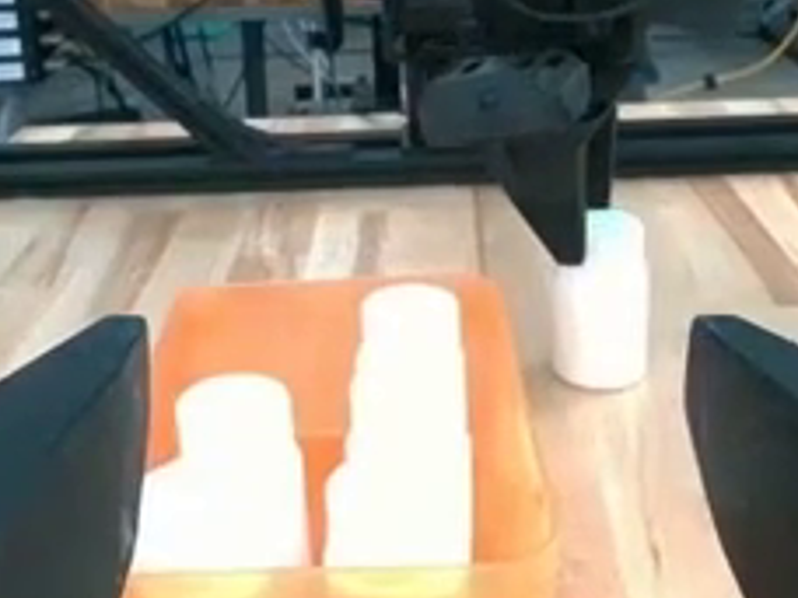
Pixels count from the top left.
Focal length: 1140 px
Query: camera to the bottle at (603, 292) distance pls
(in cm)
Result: Roughly 48.2 cm from the viewpoint.
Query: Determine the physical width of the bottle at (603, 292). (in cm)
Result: It's about 4.2 cm across.
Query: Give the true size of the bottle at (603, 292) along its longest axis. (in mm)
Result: About 78 mm.
